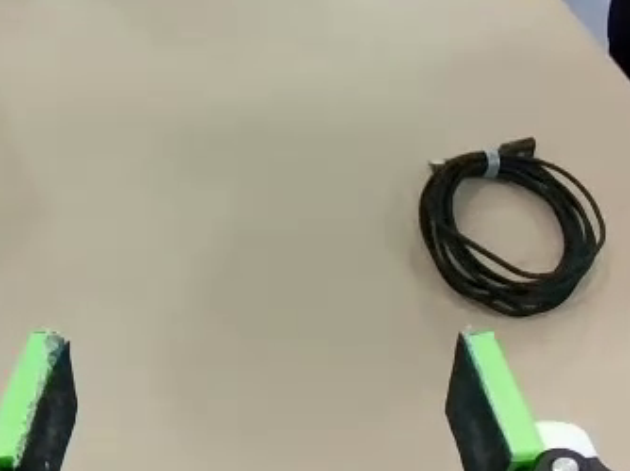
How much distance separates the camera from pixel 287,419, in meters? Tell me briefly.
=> It's roughly 0.425 meters from the lens.
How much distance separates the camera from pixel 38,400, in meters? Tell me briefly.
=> It's roughly 0.125 meters from the lens.
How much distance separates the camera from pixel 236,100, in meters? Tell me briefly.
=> It's roughly 0.555 meters from the lens.
